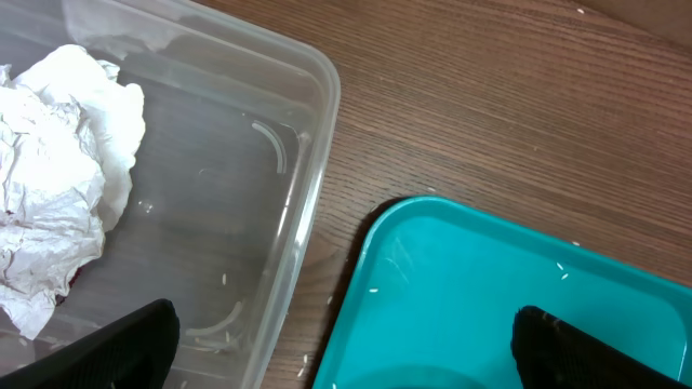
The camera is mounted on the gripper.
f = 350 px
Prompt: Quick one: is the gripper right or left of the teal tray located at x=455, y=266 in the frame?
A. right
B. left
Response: B

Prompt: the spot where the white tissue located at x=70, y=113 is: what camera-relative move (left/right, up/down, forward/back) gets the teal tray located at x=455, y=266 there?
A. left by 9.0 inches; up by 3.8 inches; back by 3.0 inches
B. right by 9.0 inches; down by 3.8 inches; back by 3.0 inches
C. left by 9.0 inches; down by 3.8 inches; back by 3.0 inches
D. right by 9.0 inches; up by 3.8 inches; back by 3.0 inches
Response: A

